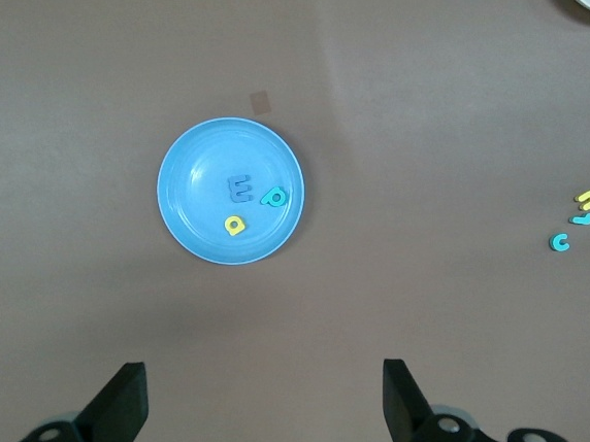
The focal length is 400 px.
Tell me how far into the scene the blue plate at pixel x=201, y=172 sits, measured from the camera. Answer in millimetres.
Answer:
The blue plate at pixel x=201, y=172 sits about 552 mm away.
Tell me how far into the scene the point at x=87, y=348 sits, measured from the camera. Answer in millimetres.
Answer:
The point at x=87, y=348 sits about 591 mm away.
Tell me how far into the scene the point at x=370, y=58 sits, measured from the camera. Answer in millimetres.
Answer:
The point at x=370, y=58 sits about 537 mm away.
